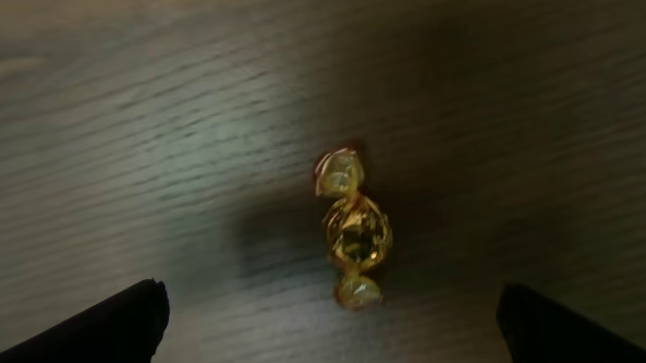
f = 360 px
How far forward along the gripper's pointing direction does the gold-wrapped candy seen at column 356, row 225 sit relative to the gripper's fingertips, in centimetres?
1.9cm more.
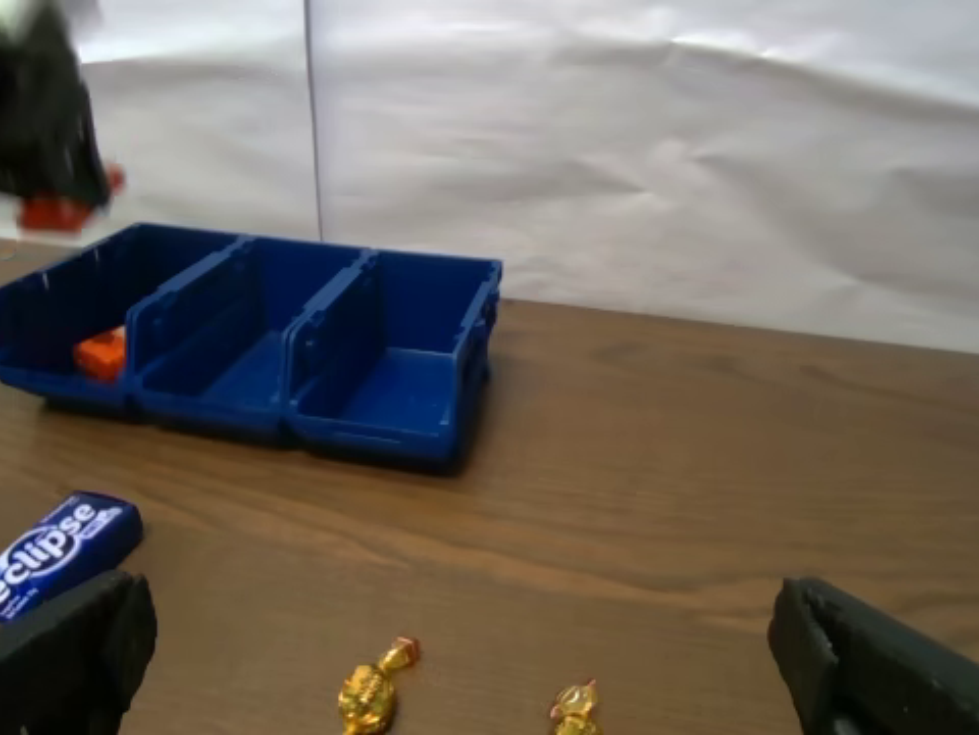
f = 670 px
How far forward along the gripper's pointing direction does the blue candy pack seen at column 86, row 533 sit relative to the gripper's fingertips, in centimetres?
15.6cm more.
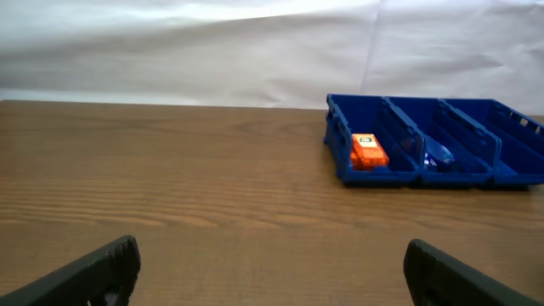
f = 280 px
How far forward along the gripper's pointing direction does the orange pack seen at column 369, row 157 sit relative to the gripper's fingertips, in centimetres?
27.2cm more.
